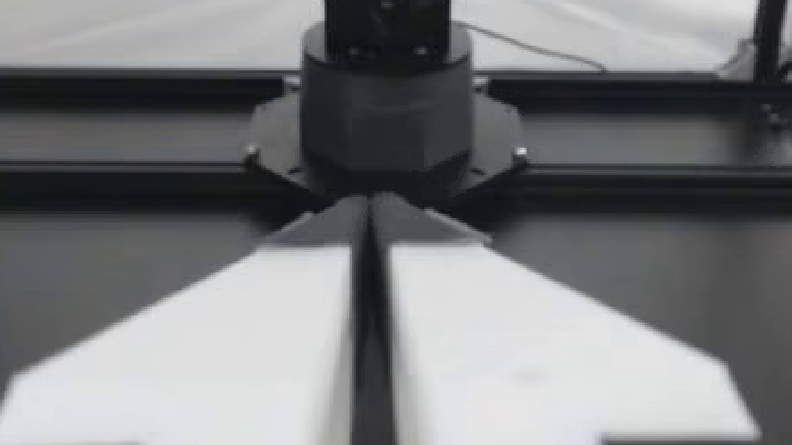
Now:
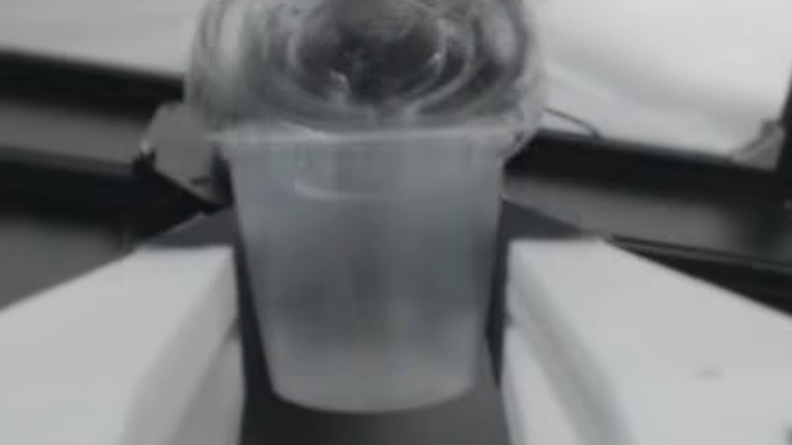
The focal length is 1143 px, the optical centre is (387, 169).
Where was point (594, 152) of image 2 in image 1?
[598, 87]
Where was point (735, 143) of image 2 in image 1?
[720, 60]
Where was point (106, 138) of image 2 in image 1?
[218, 138]
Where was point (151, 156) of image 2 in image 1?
[255, 155]
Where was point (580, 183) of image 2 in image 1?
[589, 117]
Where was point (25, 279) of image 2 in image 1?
[186, 265]
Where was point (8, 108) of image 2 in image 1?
[140, 123]
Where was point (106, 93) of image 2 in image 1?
[210, 97]
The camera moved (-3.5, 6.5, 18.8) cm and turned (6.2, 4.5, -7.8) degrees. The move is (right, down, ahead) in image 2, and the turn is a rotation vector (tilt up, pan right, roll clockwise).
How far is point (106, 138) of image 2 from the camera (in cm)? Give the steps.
Match in image 1: (218, 138)
Lens distortion: small
With the camera's turn undone = (218, 138) rotated by (-6.2, -4.5, 7.8) degrees = (122, 233)
Parallax in y = 233 − 138 = 95 px
Pixels from centre = 233 − 169 = 64 px
Depth = (focal length × move down − pixels from centre × move ahead) / parallax = (1143 × 6.5 − 64 × 18.8) / 95 = (7429.5 − 1203.2) / 95 = 6226.3 / 95 = 65.5 cm
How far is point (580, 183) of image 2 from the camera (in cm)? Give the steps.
Match in image 1: (589, 117)
Lens distortion: small
With the camera's turn undone = (589, 117) rotated by (-6.2, -4.5, 7.8) degrees = (495, 262)
Parallax in x = 495 − 580 = -85 px
Pixels from centre = 495 − 387 = 108 px
Depth = (focal length × move right − pixels from centre × move ahead) / parallax = (1143 × (-3.5) − 108 × 18.8) / (-85) = (-4000.5 − 2030.4) / (-85) = -6030.9 / (-85) = 71.0 cm
